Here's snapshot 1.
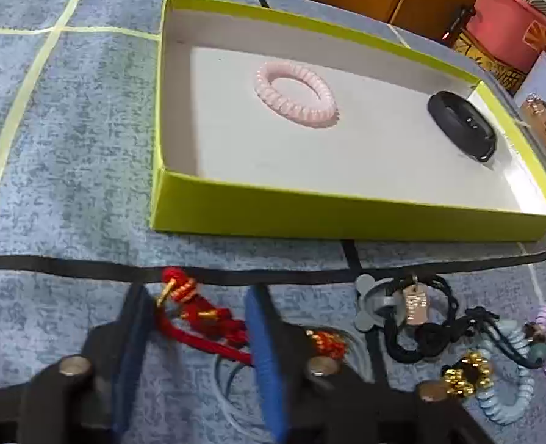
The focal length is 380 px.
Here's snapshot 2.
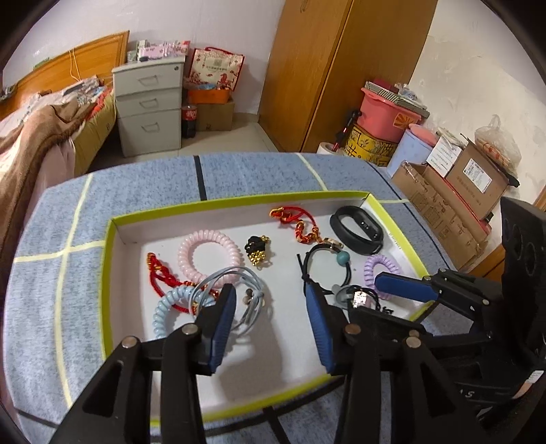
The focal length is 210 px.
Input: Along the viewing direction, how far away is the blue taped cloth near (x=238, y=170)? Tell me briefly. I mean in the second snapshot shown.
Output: 252mm, roughly.
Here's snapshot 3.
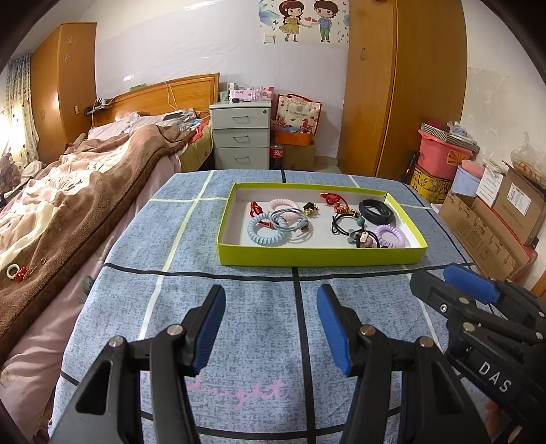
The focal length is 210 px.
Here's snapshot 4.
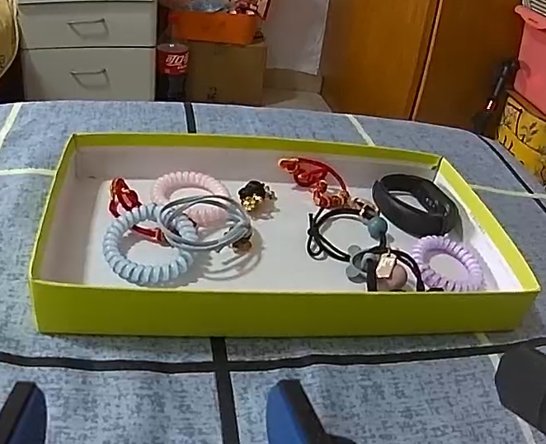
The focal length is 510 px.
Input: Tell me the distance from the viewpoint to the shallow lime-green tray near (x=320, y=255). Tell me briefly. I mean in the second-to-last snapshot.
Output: It's about 230mm away.
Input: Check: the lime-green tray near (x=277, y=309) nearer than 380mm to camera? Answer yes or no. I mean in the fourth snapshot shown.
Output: yes
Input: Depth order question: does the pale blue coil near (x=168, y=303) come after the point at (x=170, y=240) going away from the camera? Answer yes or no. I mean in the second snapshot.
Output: no
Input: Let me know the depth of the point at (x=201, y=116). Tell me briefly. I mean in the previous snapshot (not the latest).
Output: Approximately 1435mm.
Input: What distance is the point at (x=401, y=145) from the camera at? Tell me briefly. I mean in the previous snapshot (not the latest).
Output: About 914mm from the camera.
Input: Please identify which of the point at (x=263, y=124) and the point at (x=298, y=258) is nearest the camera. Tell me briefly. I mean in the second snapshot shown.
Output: The point at (x=298, y=258) is in front.
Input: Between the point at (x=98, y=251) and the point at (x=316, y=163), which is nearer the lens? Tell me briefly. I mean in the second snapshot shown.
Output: The point at (x=98, y=251), it seems.
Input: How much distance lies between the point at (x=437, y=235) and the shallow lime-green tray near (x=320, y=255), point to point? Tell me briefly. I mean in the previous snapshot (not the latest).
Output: Around 265mm, point to point.
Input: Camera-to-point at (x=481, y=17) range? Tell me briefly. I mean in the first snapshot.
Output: That's 878mm.
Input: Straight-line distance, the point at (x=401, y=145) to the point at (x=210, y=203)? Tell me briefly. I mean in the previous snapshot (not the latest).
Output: It comes to 1096mm.
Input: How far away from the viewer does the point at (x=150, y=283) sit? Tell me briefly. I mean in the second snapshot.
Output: The point at (x=150, y=283) sits about 144mm away.
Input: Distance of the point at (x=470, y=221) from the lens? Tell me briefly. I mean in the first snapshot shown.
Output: I'd estimate 176mm.
